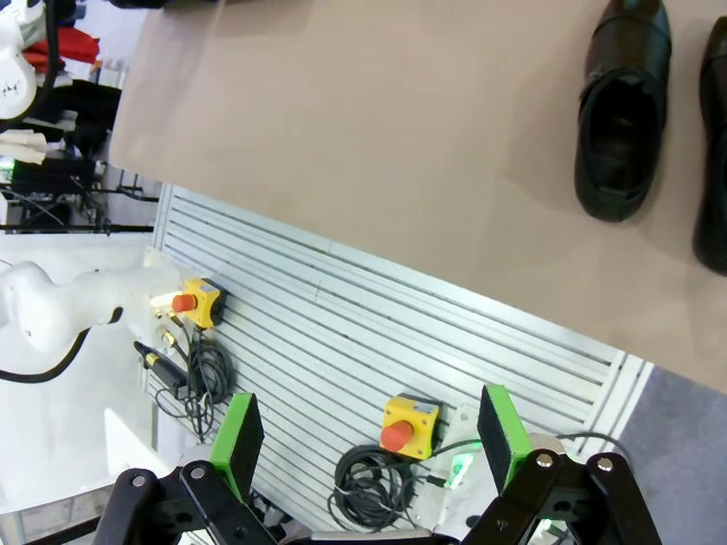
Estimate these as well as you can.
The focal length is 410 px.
Give the 3D distance separating point 454,481 and point 158,372.
Answer:
76.4 centimetres
Distance to point 158,372 exceeds distance to point 454,481 by how much?
Answer:
42.0 centimetres
How far is point 178,378 from where the picture was taken?
Answer:
88.2 centimetres
Order point 131,353 and point 541,78 by distance to the camera: which is closest?
Answer:
point 541,78
Can you measure point 541,78 to point 178,378?
Answer:
92.1 centimetres
How far back from the lens is point 128,52?
Answer:
250.8 centimetres
how far away is point 637,41 from the camera in this shot
Answer:
27.3 centimetres
